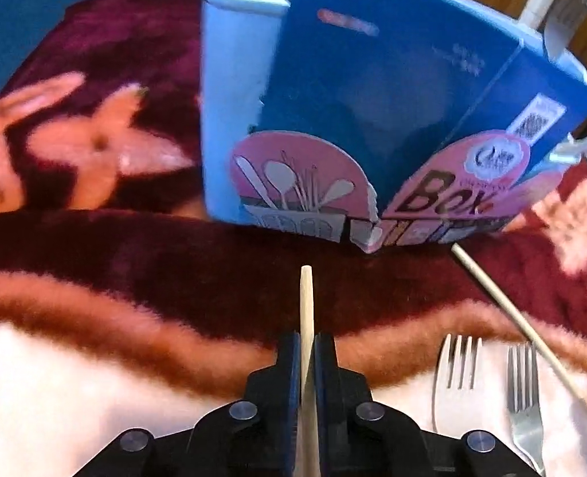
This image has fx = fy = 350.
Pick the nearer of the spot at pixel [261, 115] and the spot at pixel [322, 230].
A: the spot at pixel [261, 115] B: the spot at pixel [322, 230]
A

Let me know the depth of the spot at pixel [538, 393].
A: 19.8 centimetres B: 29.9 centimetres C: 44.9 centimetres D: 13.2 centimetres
D

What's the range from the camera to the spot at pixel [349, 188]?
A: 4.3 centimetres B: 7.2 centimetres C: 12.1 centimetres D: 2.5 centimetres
C

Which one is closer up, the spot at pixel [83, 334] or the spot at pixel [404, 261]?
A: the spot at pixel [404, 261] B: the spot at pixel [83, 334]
B

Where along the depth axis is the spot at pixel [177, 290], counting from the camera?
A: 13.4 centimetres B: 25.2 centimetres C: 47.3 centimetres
A

